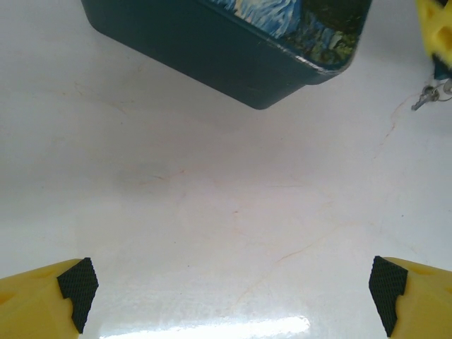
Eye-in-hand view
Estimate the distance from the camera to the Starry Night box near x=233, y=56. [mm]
It's roughly 128 mm from the lens.

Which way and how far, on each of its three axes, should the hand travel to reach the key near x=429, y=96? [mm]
It's 165 mm to the right, 24 mm up and 165 mm forward.

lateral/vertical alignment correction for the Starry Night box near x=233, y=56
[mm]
1 mm to the right and 61 mm up in the gripper's frame.

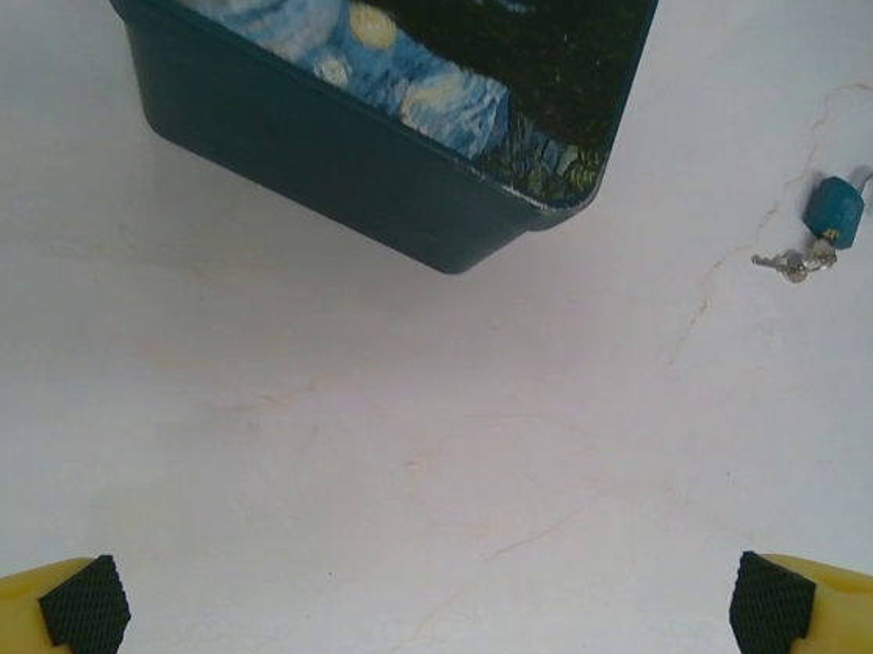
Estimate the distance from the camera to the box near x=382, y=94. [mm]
It's roughly 143 mm from the lens.

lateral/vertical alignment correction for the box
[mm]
10 mm to the left and 63 mm up in the gripper's frame.

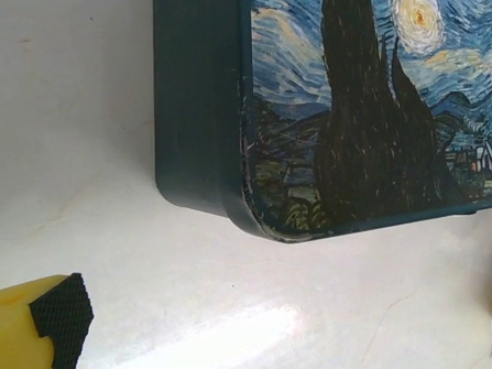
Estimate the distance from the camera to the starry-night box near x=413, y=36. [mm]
It's roughly 129 mm from the lens.

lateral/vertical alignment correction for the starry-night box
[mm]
34 mm to the right and 41 mm up in the gripper's frame.

